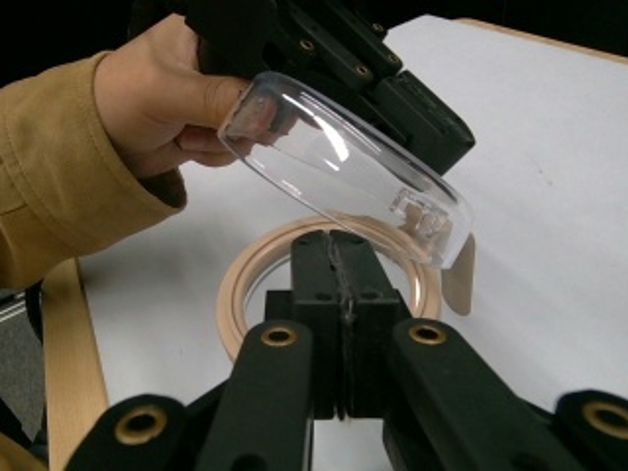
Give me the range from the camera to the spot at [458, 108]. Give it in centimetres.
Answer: 39.2 centimetres
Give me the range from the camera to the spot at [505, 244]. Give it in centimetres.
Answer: 27.3 centimetres
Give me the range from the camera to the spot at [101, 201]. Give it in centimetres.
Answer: 22.0 centimetres
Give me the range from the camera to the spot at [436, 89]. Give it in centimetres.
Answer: 42.3 centimetres
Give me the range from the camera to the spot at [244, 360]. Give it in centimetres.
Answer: 6.4 centimetres
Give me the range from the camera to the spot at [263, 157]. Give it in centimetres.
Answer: 13.1 centimetres
